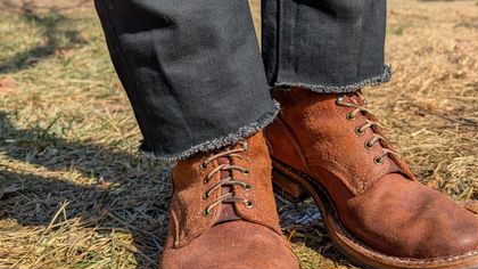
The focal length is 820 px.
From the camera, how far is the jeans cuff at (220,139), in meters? 0.703
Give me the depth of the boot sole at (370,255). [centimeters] 72.3
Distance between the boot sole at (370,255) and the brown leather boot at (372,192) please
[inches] 2.3
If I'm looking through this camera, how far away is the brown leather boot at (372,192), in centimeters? 74.3
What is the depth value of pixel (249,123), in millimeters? 710
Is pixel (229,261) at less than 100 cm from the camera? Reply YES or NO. YES.
